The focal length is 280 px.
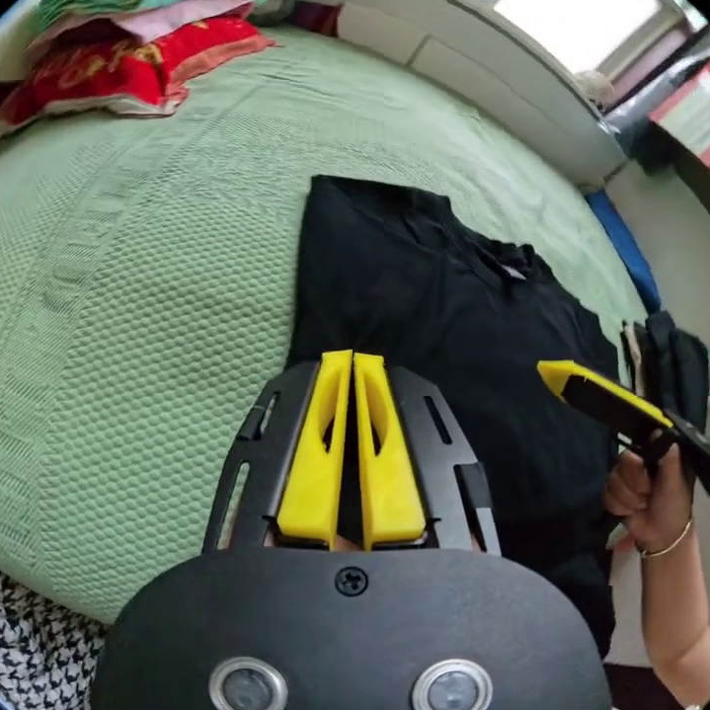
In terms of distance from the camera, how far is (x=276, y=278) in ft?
0.689

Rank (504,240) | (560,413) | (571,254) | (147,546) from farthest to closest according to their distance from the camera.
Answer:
(571,254)
(504,240)
(560,413)
(147,546)

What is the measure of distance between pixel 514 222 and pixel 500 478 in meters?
0.455

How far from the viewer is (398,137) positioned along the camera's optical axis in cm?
40.4

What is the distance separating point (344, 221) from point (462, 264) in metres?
0.144

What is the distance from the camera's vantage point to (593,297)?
0.510 m

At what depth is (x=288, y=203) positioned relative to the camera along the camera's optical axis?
244 millimetres

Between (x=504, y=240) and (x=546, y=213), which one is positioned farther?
(x=546, y=213)

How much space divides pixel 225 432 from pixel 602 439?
0.509 metres

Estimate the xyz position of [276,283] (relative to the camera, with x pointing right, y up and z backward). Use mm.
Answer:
(-62, 56, -209)

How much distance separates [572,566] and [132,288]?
567 millimetres

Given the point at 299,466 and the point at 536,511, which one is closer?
the point at 299,466

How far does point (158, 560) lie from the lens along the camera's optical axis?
12.0 cm

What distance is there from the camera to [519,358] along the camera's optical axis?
0.295 meters

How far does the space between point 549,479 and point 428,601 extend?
0.318 meters

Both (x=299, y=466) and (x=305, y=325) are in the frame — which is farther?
(x=305, y=325)

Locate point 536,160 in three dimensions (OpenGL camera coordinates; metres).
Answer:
(0.864, 0.950, -0.968)

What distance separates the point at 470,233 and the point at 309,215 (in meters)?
0.221

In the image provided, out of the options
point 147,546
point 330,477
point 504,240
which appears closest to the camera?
point 330,477

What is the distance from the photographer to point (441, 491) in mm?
67

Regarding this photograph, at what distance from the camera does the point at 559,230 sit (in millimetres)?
581

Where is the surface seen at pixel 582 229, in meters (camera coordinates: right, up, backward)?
(0.831, 0.476, -0.754)

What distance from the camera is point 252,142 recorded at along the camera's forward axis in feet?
0.888
